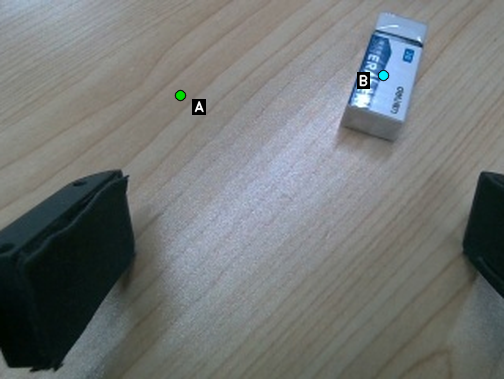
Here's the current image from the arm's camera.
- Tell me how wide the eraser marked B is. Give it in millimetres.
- 17mm
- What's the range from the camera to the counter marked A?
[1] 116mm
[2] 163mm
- [1] 116mm
